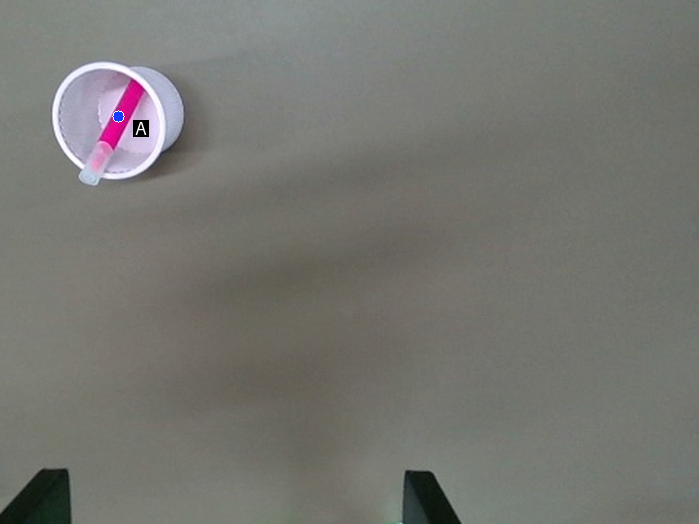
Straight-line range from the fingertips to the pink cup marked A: 15.4 inches.
